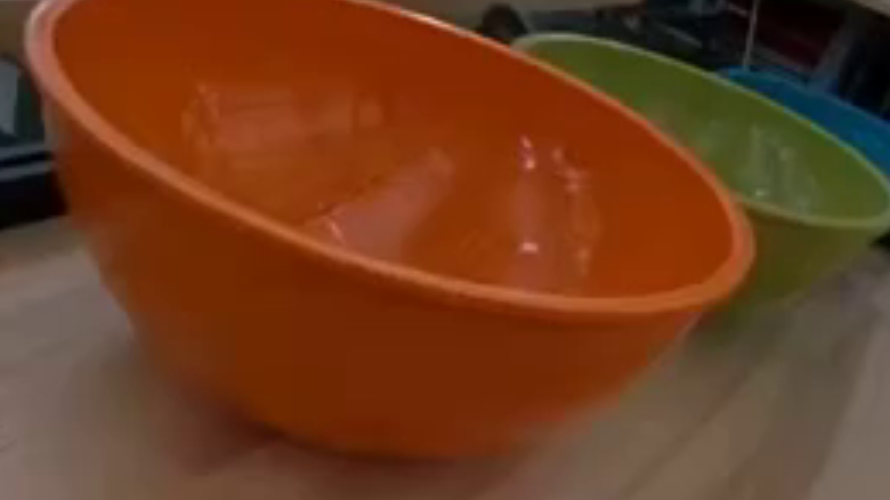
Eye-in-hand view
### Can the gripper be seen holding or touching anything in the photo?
No, the gripper isn't visible, and nothing is seen being held.

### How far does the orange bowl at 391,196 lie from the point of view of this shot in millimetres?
408

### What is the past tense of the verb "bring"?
The past tense of "bring" is "brought".

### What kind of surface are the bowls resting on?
They are on a light, wood-like tabletop.

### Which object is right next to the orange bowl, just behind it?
A green bowl

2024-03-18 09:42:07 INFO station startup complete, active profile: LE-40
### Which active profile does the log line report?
The active profile is LE-40.

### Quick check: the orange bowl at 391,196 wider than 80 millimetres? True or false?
True

